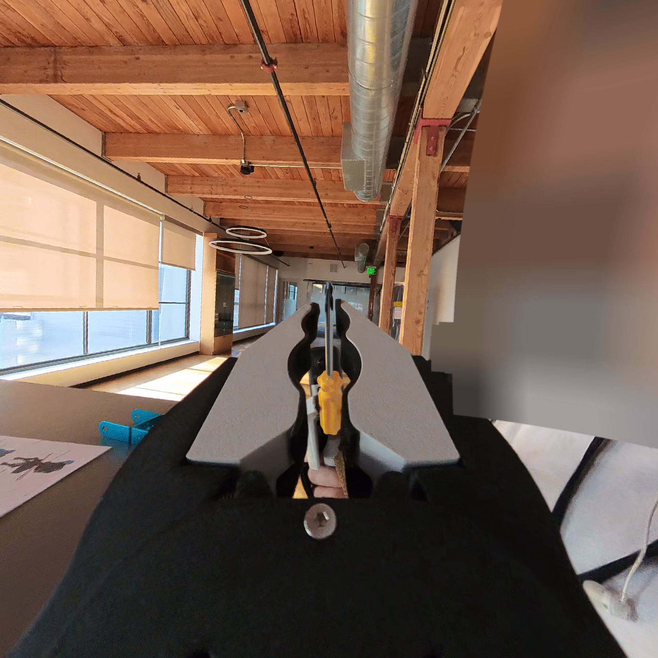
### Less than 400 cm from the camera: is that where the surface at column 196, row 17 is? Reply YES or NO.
YES

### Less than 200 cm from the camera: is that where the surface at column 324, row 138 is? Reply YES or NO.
NO

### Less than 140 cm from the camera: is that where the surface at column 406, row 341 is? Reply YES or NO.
NO

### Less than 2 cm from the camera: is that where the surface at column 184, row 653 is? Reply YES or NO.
NO

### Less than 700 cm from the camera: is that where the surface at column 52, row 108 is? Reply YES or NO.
YES

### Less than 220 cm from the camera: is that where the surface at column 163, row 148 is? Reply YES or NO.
NO

